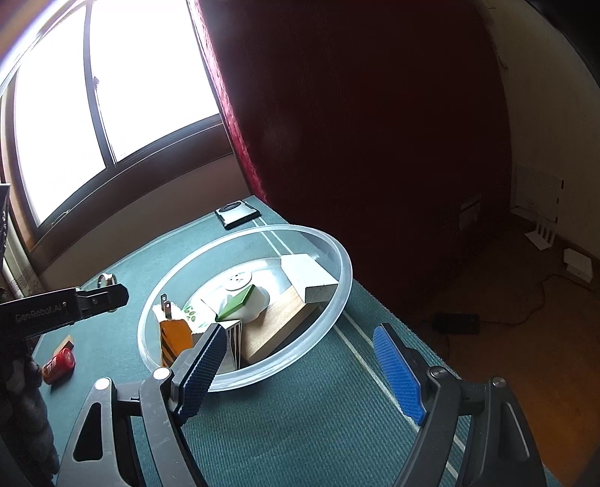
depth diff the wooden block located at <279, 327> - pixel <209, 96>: -0.475 m
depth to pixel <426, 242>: 0.777 m
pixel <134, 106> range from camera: 0.540 m
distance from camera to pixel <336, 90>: 0.448 m
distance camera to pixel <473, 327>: 0.748 m
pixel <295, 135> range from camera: 0.469 m
